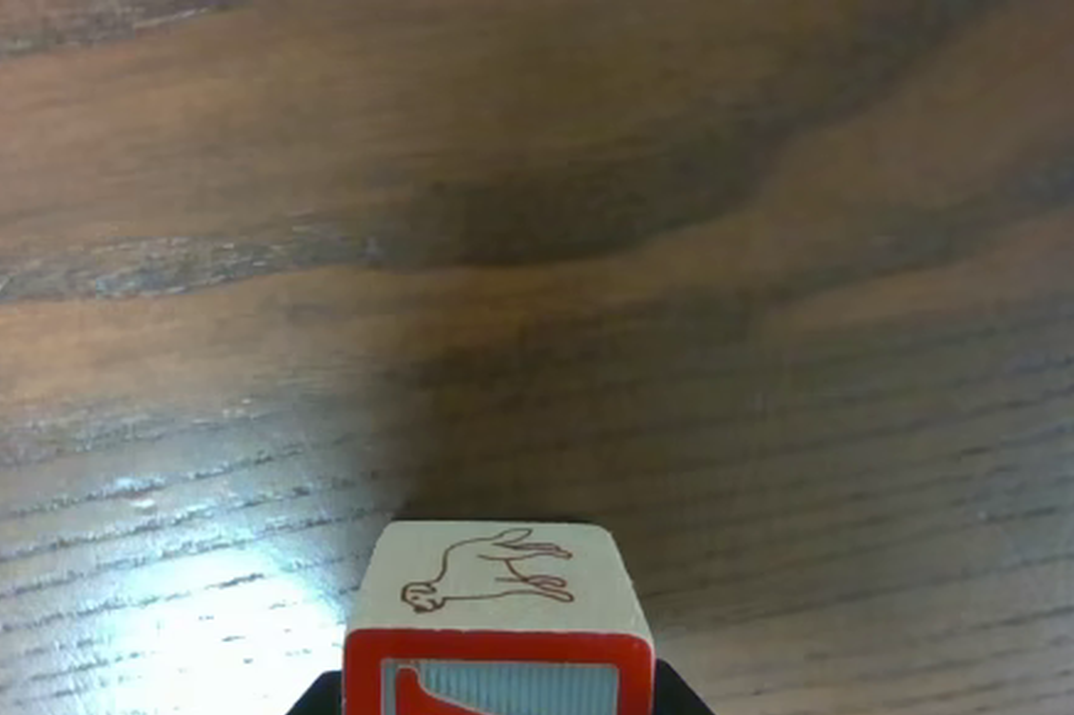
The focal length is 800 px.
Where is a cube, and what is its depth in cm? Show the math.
Pixel: (497, 652)
Endpoints: (344, 700), (649, 704)
Size in the image = √((649 − 344)² + (704 − 700)²) = 305 px
True size ≈ 2.8 cm
Distance from the camera = focal length × true size / size in the image = 800 × 2.8 / 305 = 7.3 cm
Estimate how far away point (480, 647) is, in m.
0.073
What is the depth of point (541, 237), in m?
0.097
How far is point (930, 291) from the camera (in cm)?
9.8
